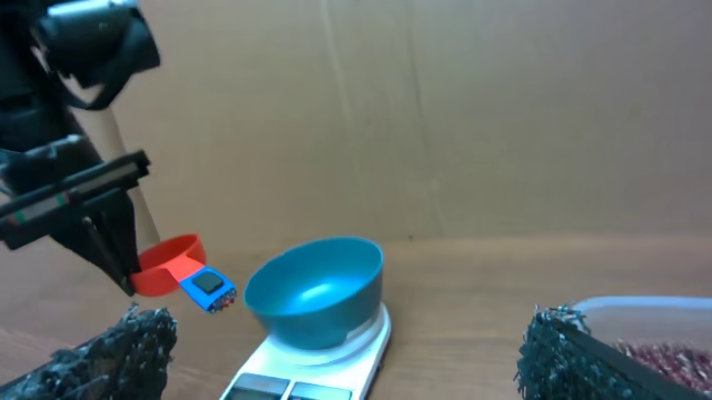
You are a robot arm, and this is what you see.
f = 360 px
real distance the container located at (652, 317) to pixel (344, 356)	28.1 cm
camera range to the container located at (652, 317)	30.0 cm
distance camera to pixel (282, 218)	80.1 cm
more distant of pixel (355, 308) / pixel (522, 81)	pixel (522, 81)
pixel (344, 356) depth from viewpoint	38.1 cm
distance from pixel (282, 218) to pixel (612, 161)	60.9 cm
